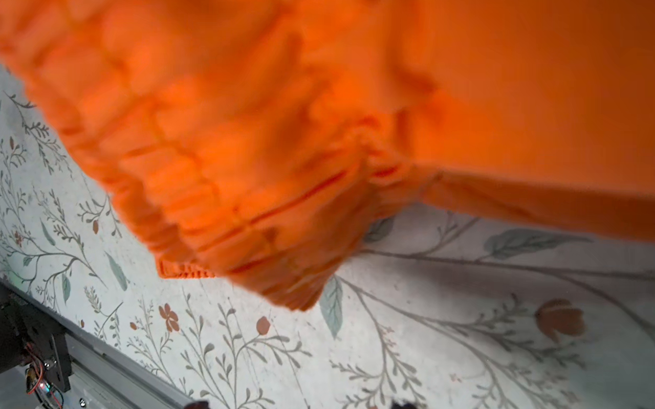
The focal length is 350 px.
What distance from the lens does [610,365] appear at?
0.106 m

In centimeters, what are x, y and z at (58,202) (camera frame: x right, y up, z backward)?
(-21.2, 0.1, -26.3)

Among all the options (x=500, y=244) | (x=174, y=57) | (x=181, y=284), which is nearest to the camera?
(x=174, y=57)

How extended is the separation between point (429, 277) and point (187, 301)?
0.145 m

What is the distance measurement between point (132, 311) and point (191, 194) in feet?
0.757

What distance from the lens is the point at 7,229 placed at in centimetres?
33.8

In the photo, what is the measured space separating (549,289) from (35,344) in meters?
0.456

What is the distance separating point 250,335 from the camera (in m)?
0.182

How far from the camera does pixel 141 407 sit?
0.863 ft

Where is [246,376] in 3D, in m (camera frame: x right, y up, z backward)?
(-0.046, -0.090, -0.190)

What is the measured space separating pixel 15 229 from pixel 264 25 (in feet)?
1.341

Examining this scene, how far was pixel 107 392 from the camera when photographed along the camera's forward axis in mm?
292

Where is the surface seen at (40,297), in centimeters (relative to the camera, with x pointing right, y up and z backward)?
(-28.9, -8.7, -33.0)

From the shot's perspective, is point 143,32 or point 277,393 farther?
point 277,393

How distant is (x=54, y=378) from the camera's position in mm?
339

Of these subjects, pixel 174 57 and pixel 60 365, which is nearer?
pixel 174 57

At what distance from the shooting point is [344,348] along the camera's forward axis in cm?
15.3

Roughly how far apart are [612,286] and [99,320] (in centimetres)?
32.0

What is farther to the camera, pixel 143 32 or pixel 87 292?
pixel 87 292

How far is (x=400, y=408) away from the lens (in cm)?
9.2

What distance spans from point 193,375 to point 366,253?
0.153 meters

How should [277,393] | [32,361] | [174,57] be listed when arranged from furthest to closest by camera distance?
[32,361] → [277,393] → [174,57]

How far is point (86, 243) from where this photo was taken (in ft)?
0.829
